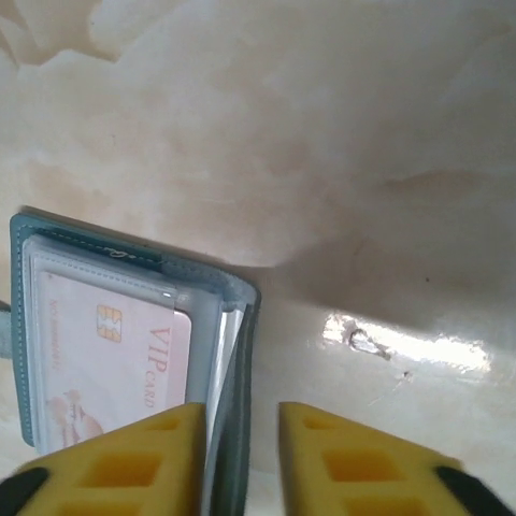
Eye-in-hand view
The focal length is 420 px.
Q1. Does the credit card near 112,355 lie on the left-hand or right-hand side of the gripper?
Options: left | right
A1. left

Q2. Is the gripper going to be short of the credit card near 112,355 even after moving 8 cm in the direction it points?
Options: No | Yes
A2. No

